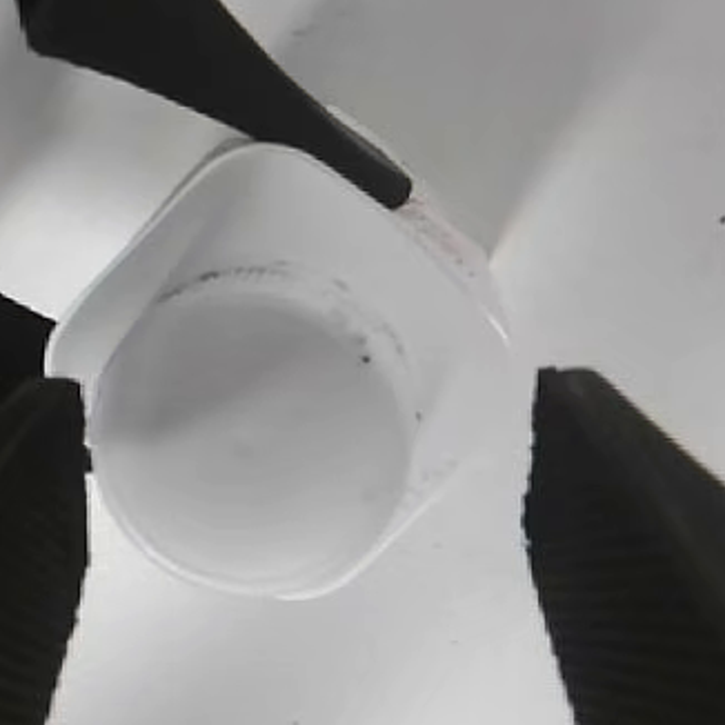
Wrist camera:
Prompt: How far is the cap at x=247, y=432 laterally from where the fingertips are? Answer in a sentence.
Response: The left/right displacement of the cap at x=247, y=432 relative to the tool tip is 0.007 m left.

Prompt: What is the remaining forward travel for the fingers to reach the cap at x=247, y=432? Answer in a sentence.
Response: For the fingertips to be even with the cap at x=247, y=432, the arm must advance 0.009 m.

